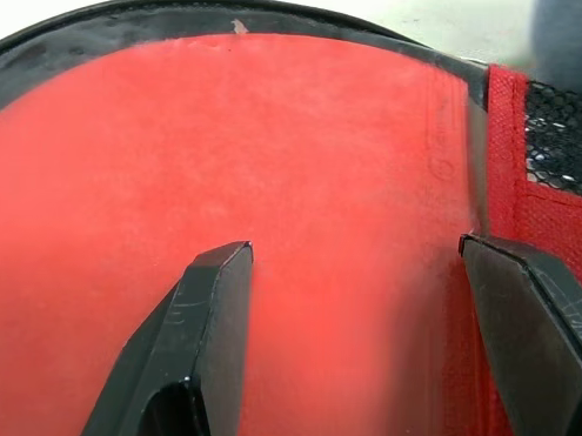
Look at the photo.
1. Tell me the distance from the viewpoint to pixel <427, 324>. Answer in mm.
104 millimeters
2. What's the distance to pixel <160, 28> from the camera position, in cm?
15.7 centimeters
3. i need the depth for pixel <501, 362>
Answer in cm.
8.4 centimeters
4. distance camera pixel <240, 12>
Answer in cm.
15.9 centimeters
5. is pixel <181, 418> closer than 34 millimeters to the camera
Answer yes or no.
No
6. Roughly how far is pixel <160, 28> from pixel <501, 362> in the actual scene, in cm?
14.3 centimeters
